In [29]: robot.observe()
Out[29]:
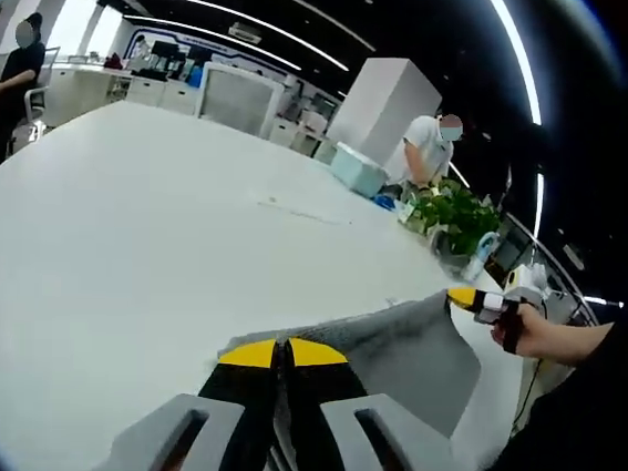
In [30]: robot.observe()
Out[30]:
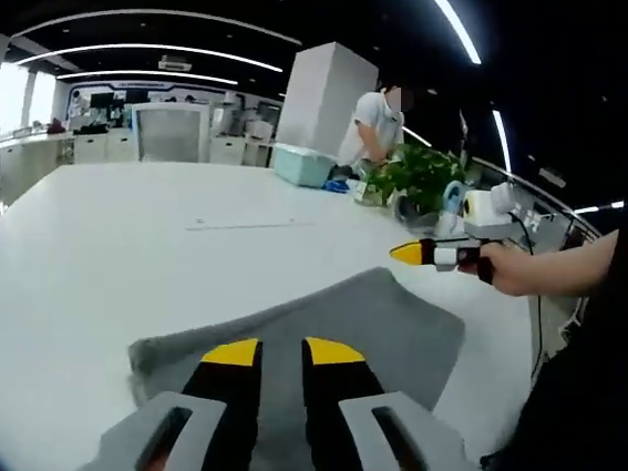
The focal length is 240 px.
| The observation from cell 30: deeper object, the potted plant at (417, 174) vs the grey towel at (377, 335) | the potted plant |
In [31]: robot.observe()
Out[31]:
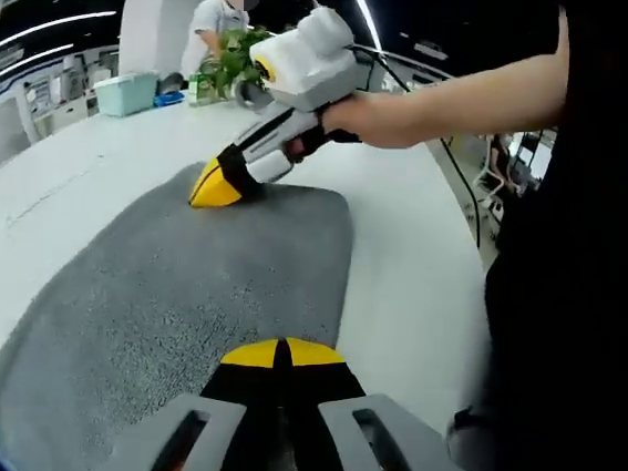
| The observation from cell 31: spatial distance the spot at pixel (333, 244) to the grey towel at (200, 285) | 4.2 in |
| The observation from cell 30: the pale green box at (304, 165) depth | 32.6 in |
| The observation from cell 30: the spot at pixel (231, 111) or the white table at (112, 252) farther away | the spot at pixel (231, 111) |
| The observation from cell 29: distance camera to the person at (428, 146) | 57.8 in |
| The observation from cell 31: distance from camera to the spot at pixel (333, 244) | 7.5 in |
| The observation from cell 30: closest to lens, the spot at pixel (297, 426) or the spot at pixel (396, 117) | the spot at pixel (297, 426) |
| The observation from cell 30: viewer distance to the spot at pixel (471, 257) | 10.2 in |
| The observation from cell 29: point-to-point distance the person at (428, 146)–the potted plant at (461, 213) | 38.3 in |
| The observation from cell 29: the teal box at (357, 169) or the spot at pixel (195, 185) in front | the spot at pixel (195, 185) |
